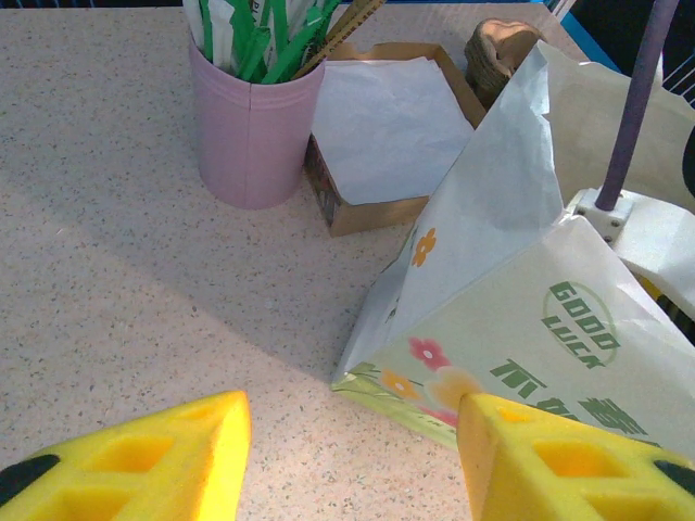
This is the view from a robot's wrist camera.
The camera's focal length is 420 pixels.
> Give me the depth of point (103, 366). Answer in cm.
32.7
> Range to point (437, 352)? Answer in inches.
7.9
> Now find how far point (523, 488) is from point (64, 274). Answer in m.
0.394
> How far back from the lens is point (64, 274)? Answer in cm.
35.2
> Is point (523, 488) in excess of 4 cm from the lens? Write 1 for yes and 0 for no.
1
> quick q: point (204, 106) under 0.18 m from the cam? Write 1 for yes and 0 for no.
0
